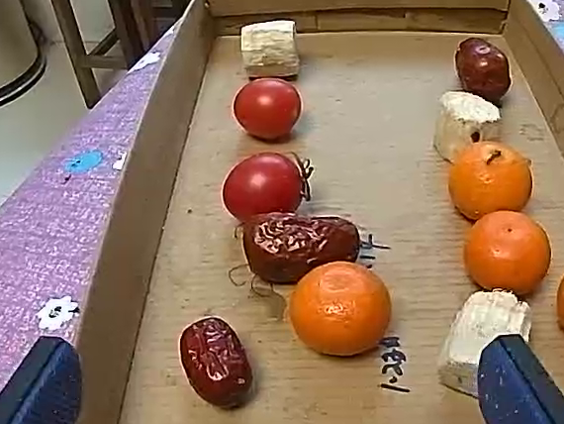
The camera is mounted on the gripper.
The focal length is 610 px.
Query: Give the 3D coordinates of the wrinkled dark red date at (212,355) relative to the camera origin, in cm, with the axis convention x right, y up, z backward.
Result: (-2.2, -5.7, -19.3)
